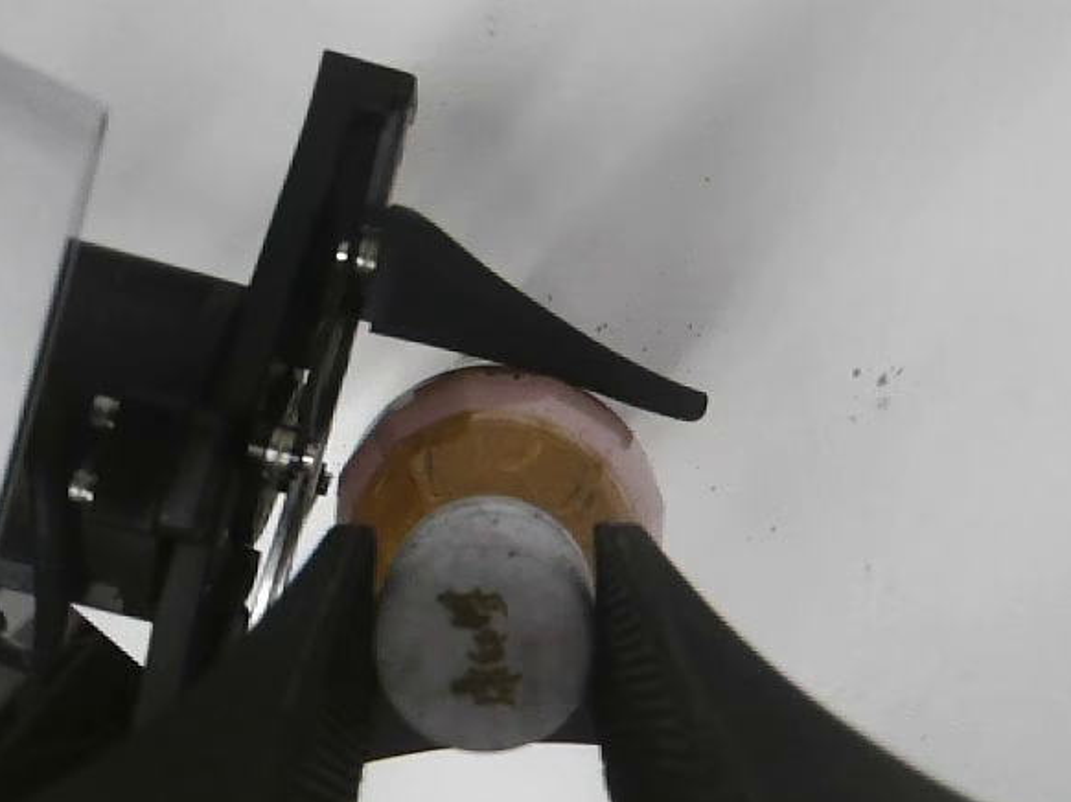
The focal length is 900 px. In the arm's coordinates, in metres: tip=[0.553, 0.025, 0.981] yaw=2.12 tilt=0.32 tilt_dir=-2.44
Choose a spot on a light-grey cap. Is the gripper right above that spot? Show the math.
Light-grey cap: pixel (481, 626)
Going straight down, the gripper lands at: (488, 595)
Gap right in the picture ≈ 0.000 m
Gap up in the picture ≈ 0.000 m
Picture right, in the arm's axes = (cos(yaw), sin(yaw)) = (cos(2.12), sin(2.12)) = (-0.522, 0.853)
Picture up, in the arm's axes = (-sin(yaw), cos(yaw)) = (-0.853, -0.522)
Move = gap right × picture right + gap up × picture up = 0.000 × (-0.522, 0.853) + 0.000 × (-0.853, -0.522) = (0.000, 0.000) m
Target = tip + move = (0.553, 0.025) + (0.000, 0.000) = (0.553, 0.025) m
Length of the move = √(0.000² + 0.000²) = 0.000 m
Lined up (within 0.02 m)? 0.000 < 0.02, so yes
